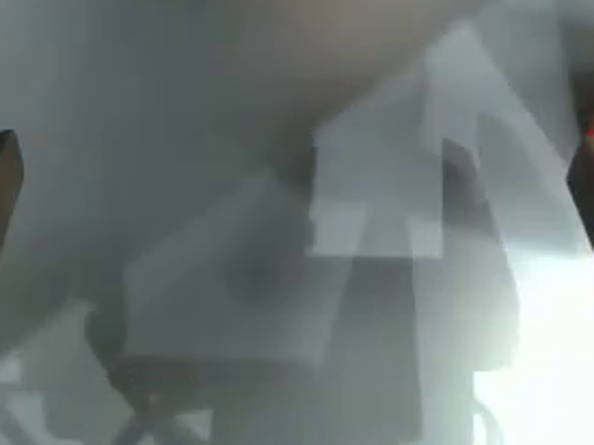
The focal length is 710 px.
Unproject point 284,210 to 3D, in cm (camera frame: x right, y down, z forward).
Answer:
(-0.4, -0.3, 20.2)

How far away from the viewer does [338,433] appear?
0.617 ft

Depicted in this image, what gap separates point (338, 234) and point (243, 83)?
0.177 feet

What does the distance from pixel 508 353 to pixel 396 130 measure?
0.223ft

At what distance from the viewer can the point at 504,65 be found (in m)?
0.209

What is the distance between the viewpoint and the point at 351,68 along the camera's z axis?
0.692 feet

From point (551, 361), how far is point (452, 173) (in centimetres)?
5.6

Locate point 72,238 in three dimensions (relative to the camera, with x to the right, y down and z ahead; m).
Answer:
(-0.066, 0.005, 0.203)

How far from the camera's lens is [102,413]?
0.191 metres

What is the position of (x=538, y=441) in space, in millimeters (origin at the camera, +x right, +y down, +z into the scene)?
(61, 55, 186)

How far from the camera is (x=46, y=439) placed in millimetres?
190

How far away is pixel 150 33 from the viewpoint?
0.709 ft

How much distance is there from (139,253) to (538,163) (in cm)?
11.5

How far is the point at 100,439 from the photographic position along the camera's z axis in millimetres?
189

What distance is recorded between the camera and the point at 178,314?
19.7 centimetres

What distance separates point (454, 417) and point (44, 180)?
134 millimetres

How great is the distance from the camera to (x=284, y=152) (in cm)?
20.6
